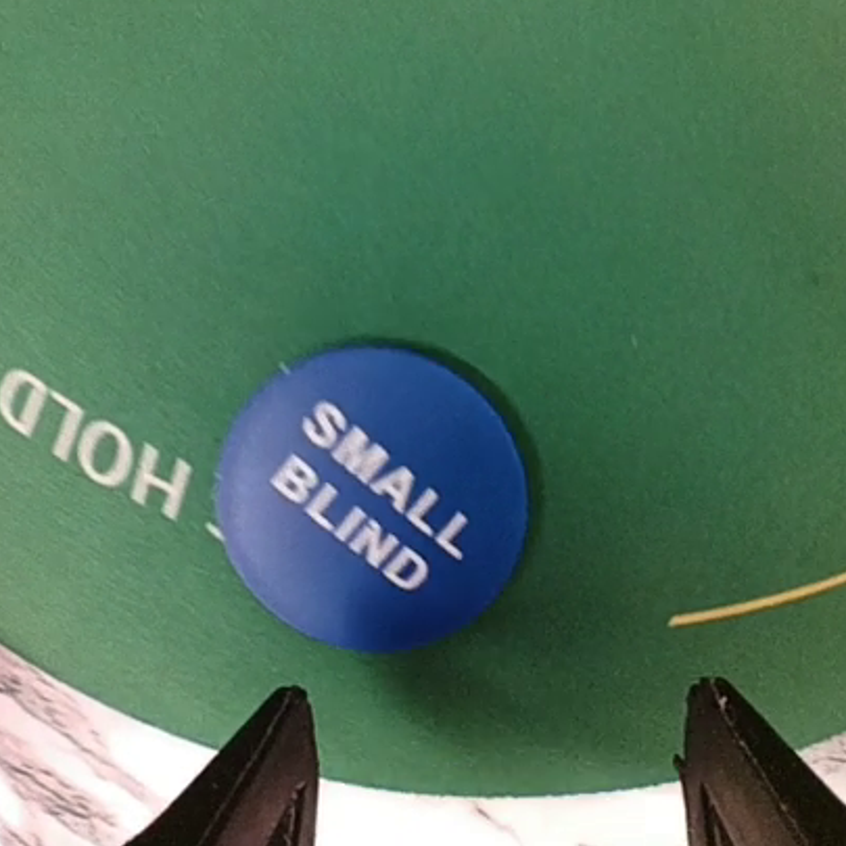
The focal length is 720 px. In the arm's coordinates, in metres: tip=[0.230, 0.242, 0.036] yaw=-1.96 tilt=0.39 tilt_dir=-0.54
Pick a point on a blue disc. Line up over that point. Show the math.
Blue disc: pixel (374, 489)
Spot straight below the gripper: (493, 661)
Error right in the picture ≈ -0.017 m
Error up in the picture ≈ 0.032 m
Picture right, in the arm's axes = (cos(yaw), sin(yaw)) = (cos(-1.96), sin(-1.96)) = (-0.379, -0.925)
Picture up, in the arm's axes = (-sin(yaw), cos(yaw)) = (0.925, -0.379)
Move = error right · picture right + error up · picture up = -0.017 · (-0.379, -0.925) + 0.032 · (0.925, -0.379) = (0.036, 0.004) m
Target = tip + move = (0.230, 0.242) + (0.036, 0.004) = (0.266, 0.246) m
Distance to move = √(0.036² + 0.004²) = 0.036 m
Already lined up (within 0.02 m)? 0.036 ≥ 0.02, so no
